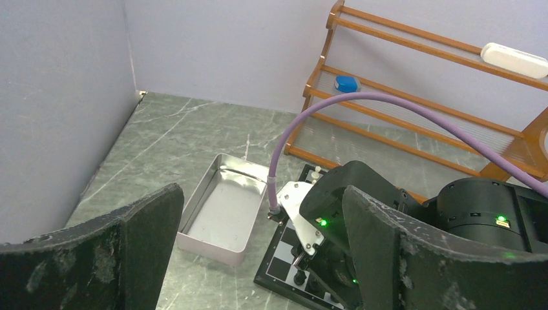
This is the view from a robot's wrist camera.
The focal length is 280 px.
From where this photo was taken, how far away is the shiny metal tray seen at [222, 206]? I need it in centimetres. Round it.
~53 centimeters
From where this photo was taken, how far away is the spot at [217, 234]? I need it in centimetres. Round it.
~48 centimeters
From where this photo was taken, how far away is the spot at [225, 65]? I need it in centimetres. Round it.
~70 centimeters
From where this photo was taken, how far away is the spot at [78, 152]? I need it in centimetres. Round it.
~50 centimeters
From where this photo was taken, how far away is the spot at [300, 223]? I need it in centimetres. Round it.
~31 centimeters
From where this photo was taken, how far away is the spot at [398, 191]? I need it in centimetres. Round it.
~23 centimeters
